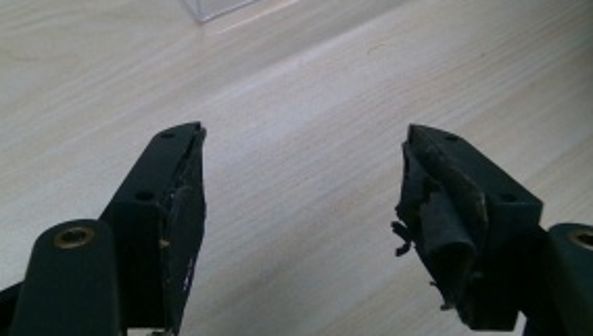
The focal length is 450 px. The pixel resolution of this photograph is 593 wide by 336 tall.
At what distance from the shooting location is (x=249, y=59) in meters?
0.180

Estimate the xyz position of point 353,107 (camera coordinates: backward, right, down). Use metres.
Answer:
(-0.174, 0.022, -0.023)

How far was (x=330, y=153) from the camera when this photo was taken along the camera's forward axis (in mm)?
164

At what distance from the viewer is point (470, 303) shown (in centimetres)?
8.0

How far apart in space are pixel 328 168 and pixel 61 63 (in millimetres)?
111

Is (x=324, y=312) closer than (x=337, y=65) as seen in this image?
Yes

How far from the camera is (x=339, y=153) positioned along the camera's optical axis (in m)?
0.164

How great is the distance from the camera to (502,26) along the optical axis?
0.204m

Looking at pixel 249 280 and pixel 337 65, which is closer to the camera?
pixel 249 280

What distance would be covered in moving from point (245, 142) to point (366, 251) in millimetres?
56

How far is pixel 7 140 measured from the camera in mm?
152

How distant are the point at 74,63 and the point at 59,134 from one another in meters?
0.033

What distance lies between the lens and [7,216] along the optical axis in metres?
0.140

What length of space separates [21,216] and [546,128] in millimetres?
191

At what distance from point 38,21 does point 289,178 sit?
12.4cm

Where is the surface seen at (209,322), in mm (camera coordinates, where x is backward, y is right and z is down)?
(-133, -25, 45)

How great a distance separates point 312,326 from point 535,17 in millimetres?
171

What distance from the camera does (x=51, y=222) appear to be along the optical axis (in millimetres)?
141

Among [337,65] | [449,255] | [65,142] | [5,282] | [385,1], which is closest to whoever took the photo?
[449,255]

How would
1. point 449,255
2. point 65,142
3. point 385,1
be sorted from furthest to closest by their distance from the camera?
point 385,1 > point 65,142 > point 449,255

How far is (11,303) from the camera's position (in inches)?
2.50

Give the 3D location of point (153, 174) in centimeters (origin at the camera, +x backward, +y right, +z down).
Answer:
(-7.9, -2.5, 0.1)

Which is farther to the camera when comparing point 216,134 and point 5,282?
point 216,134
